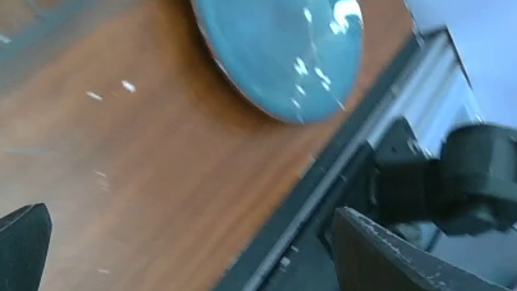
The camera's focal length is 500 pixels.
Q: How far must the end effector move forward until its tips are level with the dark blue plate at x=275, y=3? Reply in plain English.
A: Along the tool axis, the dark blue plate at x=275, y=3 sits beyond the tool tip by 12 inches.
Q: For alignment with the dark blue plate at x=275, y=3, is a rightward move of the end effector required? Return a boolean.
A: true
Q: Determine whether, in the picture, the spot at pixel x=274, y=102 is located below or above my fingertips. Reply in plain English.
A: In the picture, the spot at pixel x=274, y=102 is above the fingertips.
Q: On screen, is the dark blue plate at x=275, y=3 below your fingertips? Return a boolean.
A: False.
